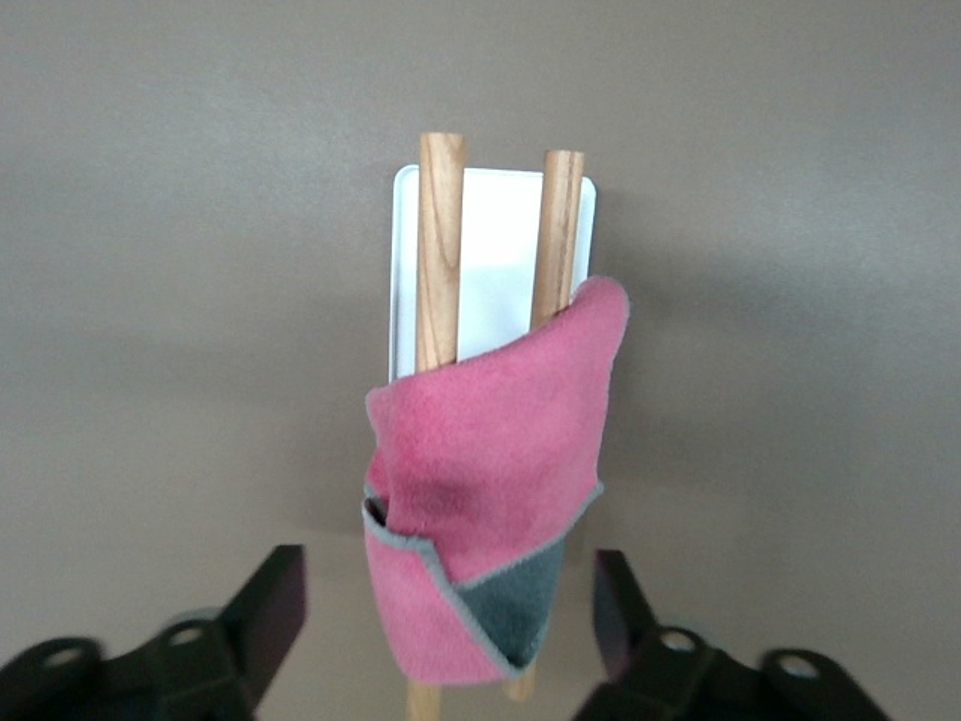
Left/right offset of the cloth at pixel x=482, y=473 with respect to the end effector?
right: 0.9 cm
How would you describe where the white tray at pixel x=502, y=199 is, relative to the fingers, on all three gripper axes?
right: 1.9 cm, up: 13.8 cm, forward: 15.9 cm
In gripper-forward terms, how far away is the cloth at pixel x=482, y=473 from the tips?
roughly 5.1 cm
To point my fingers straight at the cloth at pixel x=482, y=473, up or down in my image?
up
